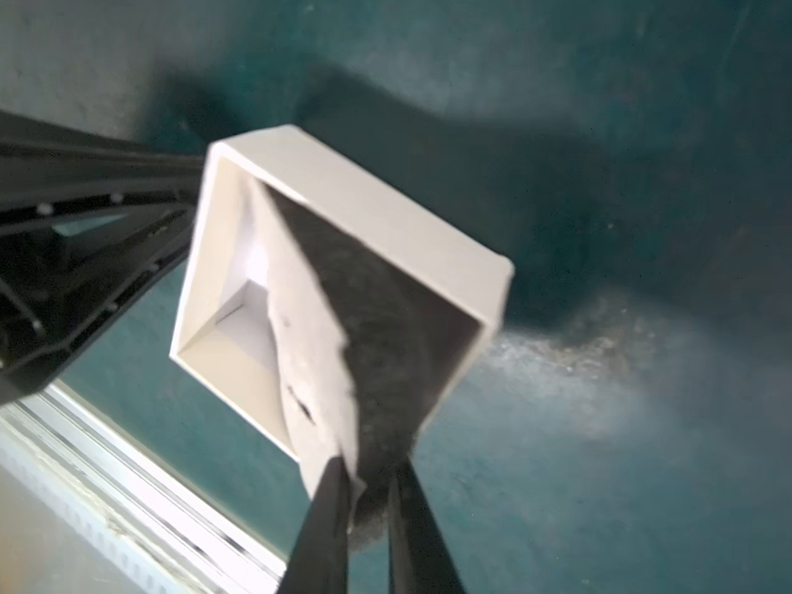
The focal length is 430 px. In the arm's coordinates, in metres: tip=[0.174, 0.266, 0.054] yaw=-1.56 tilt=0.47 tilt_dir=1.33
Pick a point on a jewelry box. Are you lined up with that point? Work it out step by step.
Jewelry box: at (364, 200)
Where the gripper would land: (423, 370)
Gap right in the picture ≈ -0.013 m
Gap up in the picture ≈ 0.053 m
Picture right, in the arm's axes = (cos(yaw), sin(yaw)) = (cos(-1.56), sin(-1.56)) = (0.011, -1.000)
Picture up, in the arm's axes = (-sin(yaw), cos(yaw)) = (1.000, 0.011)
Move = gap right × picture right + gap up × picture up = -0.013 × (0.011, -1.000) + 0.053 × (1.000, 0.011) = (0.053, 0.014) m
New position = tip + move = (0.174, 0.266) + (0.053, 0.014) = (0.227, 0.280) m
Length of the move = √(0.053² + 0.014²) = 0.055 m
Lined up (within 0.02 m)? 0.055 ≥ 0.02, so no
